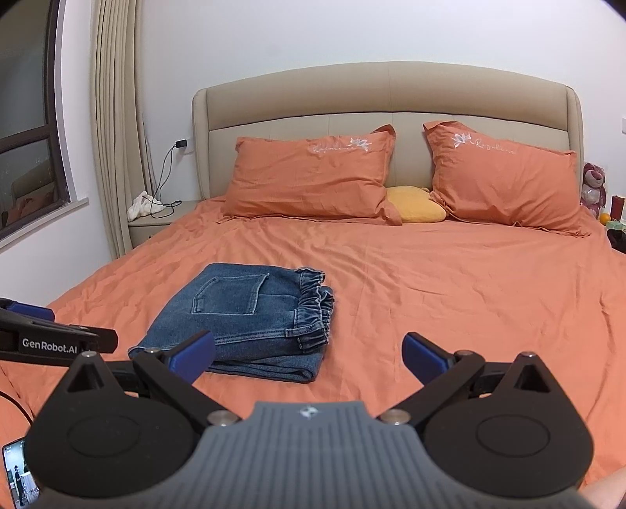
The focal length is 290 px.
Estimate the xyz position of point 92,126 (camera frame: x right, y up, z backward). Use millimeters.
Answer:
(-1138, 739, -1036)

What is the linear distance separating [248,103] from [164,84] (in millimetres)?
621

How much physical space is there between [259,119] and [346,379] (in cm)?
121.4

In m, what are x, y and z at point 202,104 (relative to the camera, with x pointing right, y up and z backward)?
(-0.547, 0.819, -1.196)

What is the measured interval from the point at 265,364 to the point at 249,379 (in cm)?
3.2

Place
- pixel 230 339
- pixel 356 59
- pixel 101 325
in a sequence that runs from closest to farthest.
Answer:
pixel 230 339, pixel 101 325, pixel 356 59

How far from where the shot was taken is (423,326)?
45.7 centimetres

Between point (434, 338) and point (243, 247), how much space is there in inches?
22.87

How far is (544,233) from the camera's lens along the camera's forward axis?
742 millimetres

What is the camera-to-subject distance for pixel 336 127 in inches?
43.75

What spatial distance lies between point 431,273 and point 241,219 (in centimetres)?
71.1

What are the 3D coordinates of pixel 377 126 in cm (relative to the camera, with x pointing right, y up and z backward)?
(27.0, 58.5, -106.2)

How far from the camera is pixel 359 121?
1.085 m

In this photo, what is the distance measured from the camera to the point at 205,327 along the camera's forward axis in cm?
41.2

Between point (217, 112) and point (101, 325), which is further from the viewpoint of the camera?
point (217, 112)

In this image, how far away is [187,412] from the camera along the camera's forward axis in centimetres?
5.8

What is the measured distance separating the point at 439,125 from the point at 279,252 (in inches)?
31.47

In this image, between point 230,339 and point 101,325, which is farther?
point 101,325

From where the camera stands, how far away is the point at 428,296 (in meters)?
0.532

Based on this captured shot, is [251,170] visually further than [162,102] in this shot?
No

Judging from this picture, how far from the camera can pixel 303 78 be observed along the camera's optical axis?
3.520 feet

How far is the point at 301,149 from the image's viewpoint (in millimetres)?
1004

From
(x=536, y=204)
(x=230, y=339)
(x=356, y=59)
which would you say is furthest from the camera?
(x=356, y=59)
